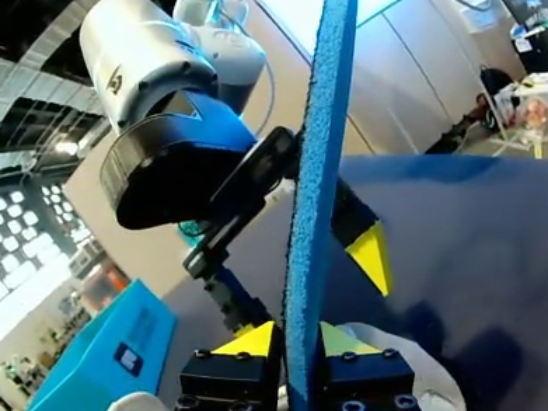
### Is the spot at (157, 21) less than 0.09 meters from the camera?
no

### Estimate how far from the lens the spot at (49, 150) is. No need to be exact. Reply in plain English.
About 5.9 meters.

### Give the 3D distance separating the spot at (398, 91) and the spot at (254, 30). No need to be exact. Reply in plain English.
Approximately 1.2 meters.

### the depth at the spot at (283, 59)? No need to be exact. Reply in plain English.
Roughly 1.9 meters from the viewpoint.

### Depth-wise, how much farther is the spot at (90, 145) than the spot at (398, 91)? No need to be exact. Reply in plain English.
4.5 meters more distance.

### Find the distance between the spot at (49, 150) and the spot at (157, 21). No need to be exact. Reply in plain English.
Just about 8.1 meters.

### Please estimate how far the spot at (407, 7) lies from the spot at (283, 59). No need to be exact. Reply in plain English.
approx 1.2 meters

